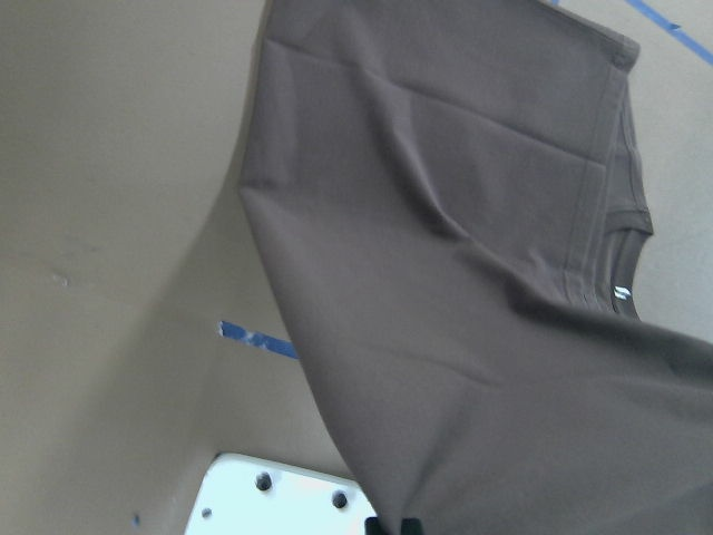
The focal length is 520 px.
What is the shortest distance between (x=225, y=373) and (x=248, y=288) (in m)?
0.06

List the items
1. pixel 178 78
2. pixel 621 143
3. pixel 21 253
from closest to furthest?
pixel 21 253, pixel 178 78, pixel 621 143

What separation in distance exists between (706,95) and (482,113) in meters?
0.26

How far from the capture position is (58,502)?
33.9cm

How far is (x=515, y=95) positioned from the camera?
435 mm

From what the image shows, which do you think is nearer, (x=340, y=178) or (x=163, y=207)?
(x=163, y=207)

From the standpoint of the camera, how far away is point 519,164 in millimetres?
439

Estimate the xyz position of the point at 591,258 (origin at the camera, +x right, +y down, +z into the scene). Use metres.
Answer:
(0.213, -0.011, 0.471)

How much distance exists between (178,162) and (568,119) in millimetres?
329

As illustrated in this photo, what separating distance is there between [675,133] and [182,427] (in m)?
0.51

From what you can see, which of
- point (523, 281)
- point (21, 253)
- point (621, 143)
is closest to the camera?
point (21, 253)

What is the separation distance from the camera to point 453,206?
1.380ft

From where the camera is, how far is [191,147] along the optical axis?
0.35 meters

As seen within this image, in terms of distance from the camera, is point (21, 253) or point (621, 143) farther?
point (621, 143)

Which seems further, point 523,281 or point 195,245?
point 523,281

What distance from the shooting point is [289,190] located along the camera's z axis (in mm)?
375

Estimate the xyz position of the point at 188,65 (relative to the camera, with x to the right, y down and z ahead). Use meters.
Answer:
(-0.114, -0.139, 0.351)

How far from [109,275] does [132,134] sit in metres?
0.10

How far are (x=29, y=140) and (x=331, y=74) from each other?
0.673 ft

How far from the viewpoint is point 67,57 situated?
32.7cm

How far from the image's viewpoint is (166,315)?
0.36 meters

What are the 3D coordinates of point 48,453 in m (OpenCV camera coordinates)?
(-0.200, 0.118, 0.335)

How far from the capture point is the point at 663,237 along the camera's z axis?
503 mm
